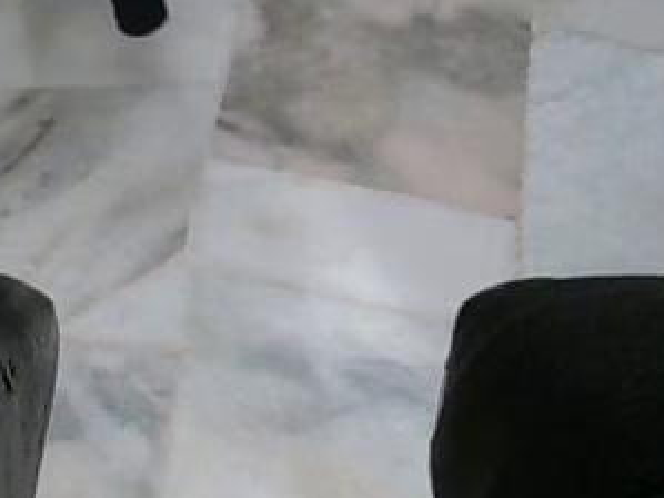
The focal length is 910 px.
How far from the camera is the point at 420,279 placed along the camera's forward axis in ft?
2.559

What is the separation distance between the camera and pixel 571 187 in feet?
2.637

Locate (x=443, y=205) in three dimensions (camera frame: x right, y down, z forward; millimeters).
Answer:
(95, -38, 811)

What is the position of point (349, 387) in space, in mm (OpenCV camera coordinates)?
(13, 114, 741)

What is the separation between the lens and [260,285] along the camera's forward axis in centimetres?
79.3

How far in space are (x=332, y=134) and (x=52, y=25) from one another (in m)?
0.361

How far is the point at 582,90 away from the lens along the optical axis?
84.8 centimetres

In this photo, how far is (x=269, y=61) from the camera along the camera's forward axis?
90.7 cm

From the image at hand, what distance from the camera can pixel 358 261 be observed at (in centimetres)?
79.4

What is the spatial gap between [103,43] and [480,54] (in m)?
0.394

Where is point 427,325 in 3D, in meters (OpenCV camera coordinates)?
(0.077, 0.064, 0.759)

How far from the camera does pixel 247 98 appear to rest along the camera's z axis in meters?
0.889

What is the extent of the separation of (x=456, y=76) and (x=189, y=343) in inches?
13.98

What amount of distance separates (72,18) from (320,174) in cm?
36.1

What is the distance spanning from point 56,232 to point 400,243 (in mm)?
330

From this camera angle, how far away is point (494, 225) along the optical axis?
2.610 ft

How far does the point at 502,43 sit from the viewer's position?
2.897 feet

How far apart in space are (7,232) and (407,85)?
41.5 cm
